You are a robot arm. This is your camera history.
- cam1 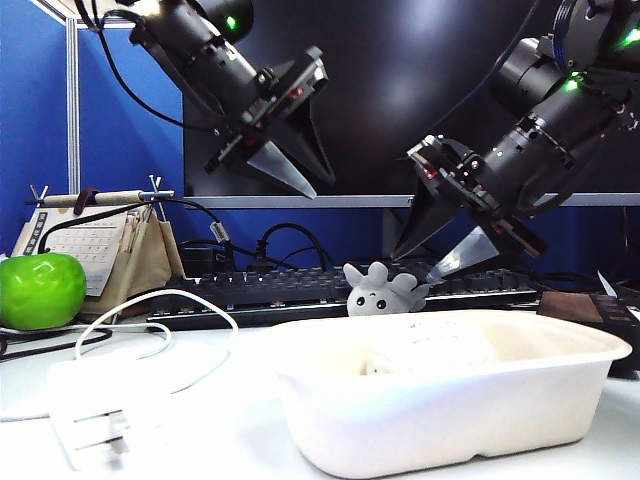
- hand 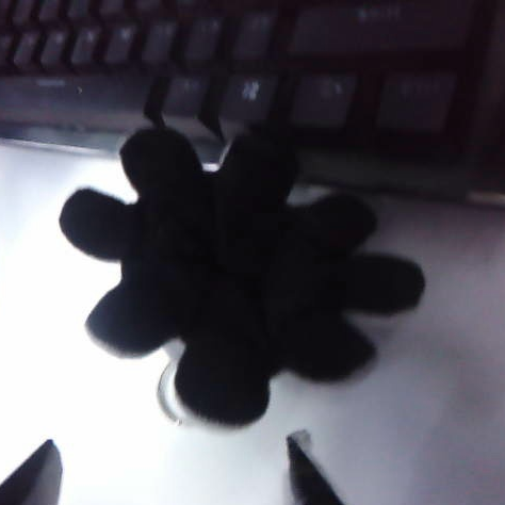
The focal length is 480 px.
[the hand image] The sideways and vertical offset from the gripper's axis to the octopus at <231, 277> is 12 mm to the right and 10 mm up.
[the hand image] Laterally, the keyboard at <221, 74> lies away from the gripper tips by 8 mm to the right.
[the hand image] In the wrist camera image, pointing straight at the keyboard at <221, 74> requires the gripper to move up.
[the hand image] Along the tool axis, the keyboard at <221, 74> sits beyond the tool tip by 95 mm.
